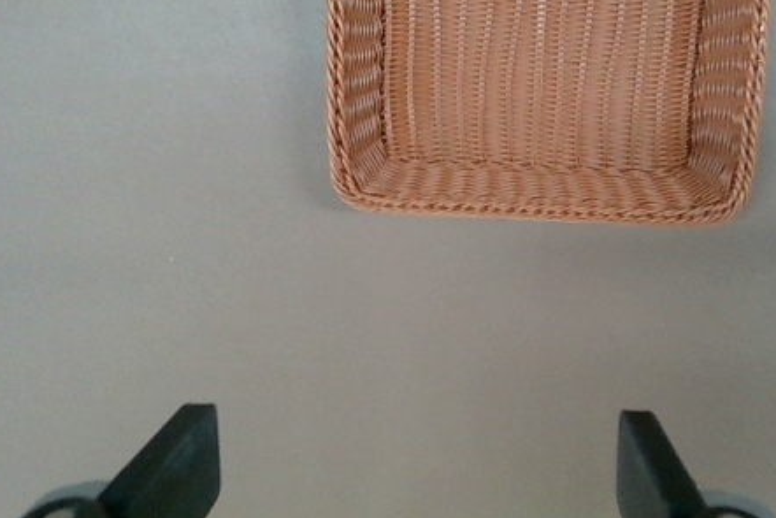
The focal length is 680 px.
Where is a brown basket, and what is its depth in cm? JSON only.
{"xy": [539, 60], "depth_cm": 59.9}
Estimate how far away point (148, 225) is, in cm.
63.8
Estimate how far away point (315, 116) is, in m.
0.617
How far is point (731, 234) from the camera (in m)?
0.628
